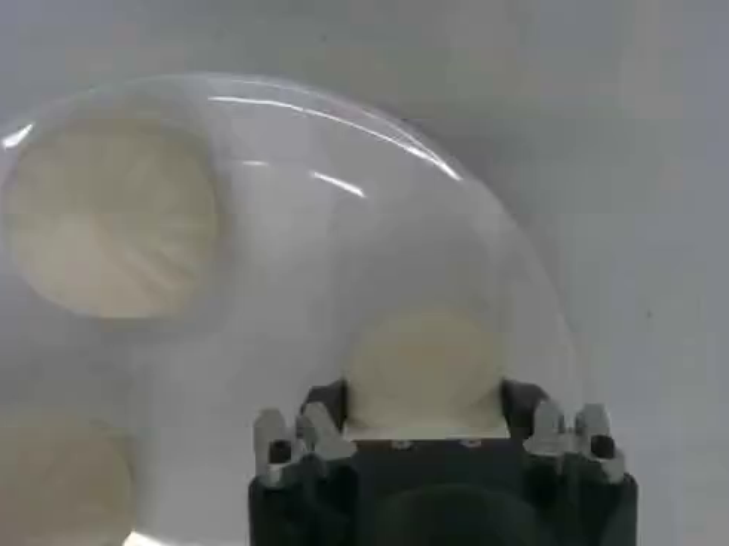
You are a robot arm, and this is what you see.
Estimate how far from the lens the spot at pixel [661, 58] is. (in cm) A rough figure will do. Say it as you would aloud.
twenty-seven centimetres
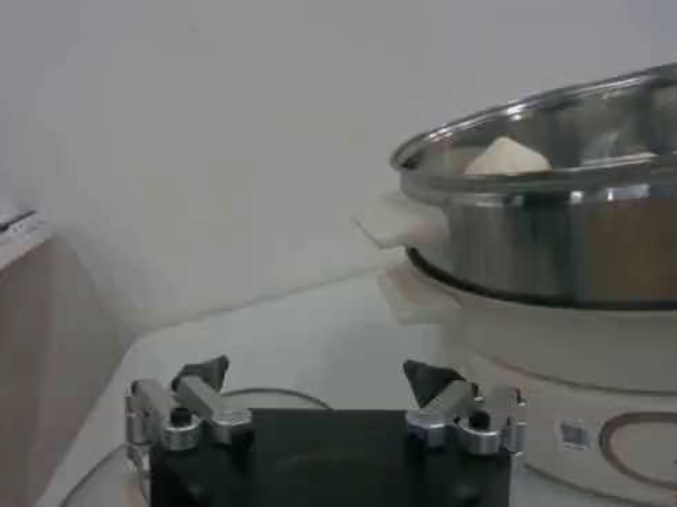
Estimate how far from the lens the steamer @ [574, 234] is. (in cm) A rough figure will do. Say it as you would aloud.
twenty-two centimetres
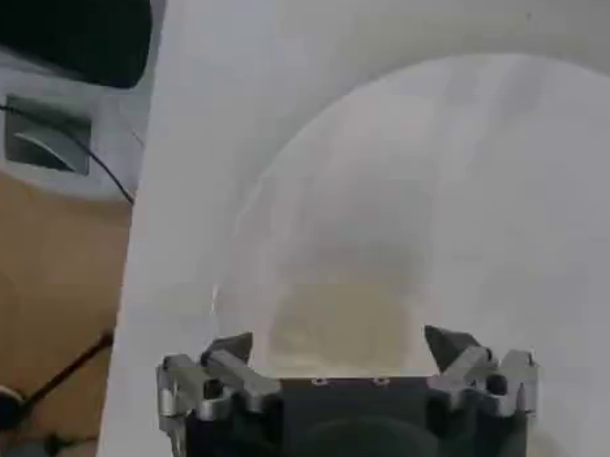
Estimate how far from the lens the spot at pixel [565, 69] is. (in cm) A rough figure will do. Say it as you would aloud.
twenty-two centimetres
